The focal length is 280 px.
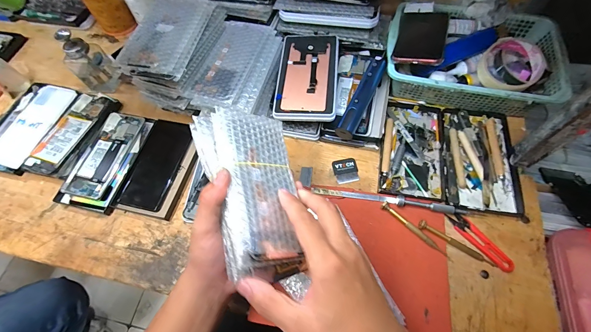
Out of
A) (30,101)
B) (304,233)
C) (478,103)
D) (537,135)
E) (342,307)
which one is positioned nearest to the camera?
(342,307)

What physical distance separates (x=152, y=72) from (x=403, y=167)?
1.339 feet

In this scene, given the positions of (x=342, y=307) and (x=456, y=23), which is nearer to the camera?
(x=342, y=307)

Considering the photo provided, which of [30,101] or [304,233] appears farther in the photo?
[30,101]

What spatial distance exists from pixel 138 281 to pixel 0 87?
1.746 ft

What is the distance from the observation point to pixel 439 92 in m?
0.457

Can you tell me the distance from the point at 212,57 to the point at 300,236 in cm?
36.2

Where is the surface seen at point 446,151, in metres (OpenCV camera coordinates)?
(0.238, -0.023, 0.438)

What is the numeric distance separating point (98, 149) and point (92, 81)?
17.9cm

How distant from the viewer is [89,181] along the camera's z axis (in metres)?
0.447

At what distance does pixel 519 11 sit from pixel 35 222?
34.68 inches

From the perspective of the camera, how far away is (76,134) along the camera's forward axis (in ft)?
1.583

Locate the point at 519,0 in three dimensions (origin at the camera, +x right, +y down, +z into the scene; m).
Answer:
(0.374, -0.276, 0.462)

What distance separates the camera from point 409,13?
0.489 metres

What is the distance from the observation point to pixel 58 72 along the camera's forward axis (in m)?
0.579

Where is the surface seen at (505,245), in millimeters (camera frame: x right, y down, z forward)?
(296, 112, 389)

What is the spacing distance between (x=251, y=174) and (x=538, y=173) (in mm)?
556

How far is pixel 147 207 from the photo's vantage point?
0.439m

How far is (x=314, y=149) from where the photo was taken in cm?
47.7

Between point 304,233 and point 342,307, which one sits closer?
point 342,307

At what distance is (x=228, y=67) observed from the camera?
0.448 meters

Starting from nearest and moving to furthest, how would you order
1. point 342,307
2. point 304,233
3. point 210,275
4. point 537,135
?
point 342,307
point 304,233
point 210,275
point 537,135

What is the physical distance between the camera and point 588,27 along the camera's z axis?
586 millimetres
